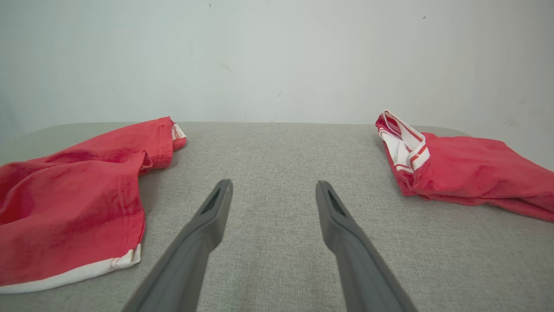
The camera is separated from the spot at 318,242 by 0.19 metres.
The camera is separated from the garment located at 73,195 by 0.20 metres.
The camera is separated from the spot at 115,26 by 0.62 metres.
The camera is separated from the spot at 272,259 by 0.17 metres.
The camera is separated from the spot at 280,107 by 0.68 metres.
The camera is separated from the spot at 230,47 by 0.61 metres.
